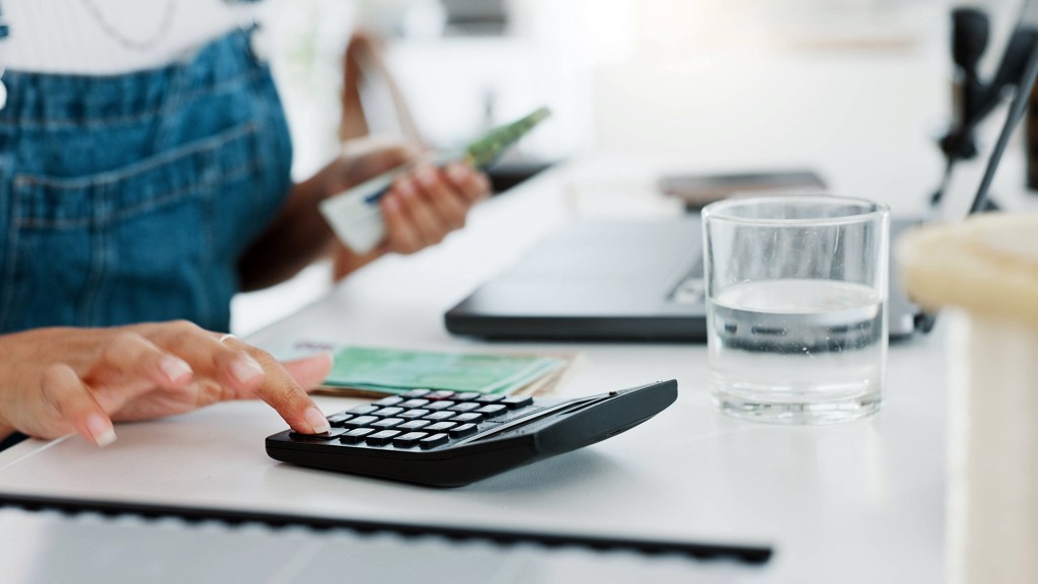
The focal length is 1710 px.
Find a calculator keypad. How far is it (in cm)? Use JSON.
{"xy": [424, 419], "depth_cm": 77.5}
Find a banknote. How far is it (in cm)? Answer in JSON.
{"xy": [436, 371], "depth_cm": 90.5}
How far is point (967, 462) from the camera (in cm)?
56.4
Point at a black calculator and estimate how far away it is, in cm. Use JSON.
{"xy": [463, 432], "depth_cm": 75.1}
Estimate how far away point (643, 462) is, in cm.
76.2
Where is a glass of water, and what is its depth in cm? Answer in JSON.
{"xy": [796, 305], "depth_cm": 80.3}
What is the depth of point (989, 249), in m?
0.540
